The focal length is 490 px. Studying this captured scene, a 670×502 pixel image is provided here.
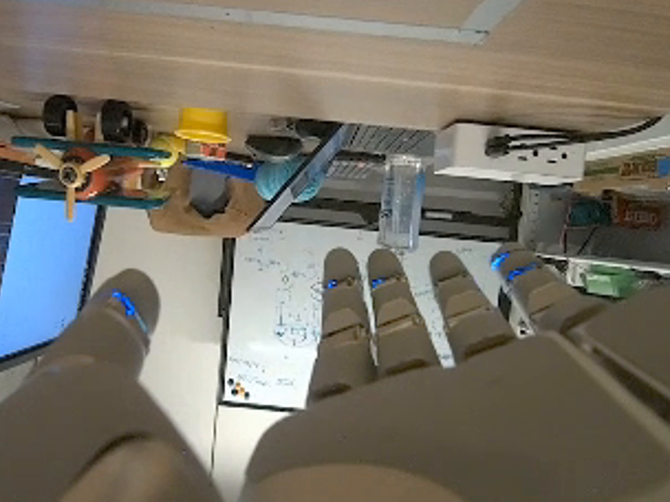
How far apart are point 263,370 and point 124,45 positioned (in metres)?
1.84

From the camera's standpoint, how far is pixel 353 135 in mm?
778

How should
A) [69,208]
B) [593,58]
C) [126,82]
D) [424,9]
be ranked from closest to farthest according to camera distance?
[424,9] → [593,58] → [126,82] → [69,208]

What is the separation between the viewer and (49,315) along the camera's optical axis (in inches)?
39.50

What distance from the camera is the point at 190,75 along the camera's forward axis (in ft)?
1.44

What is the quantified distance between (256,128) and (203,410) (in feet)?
5.71

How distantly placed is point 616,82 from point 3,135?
1.07m

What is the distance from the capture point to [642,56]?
1.068 feet

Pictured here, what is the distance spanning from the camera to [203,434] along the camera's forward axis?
7.538ft

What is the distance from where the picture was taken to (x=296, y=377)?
6.889 feet

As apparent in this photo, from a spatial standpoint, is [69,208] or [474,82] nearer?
[474,82]

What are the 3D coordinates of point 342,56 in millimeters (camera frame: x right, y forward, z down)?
(4, 359, -132)

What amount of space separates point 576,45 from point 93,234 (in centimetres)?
107.5

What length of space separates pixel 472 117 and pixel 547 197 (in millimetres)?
1914

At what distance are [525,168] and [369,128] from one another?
26.1cm

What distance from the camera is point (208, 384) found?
2290 mm

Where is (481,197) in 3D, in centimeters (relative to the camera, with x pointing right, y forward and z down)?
(67.7, 235.8, -23.4)

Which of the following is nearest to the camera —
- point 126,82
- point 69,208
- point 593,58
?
point 593,58

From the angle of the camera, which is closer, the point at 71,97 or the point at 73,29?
the point at 73,29

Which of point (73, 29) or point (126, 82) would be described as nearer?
point (73, 29)

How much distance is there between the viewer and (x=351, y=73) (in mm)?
399

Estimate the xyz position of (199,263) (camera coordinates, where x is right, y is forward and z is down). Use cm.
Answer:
(-64.7, 226.1, 5.2)

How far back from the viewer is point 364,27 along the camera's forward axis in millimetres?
305
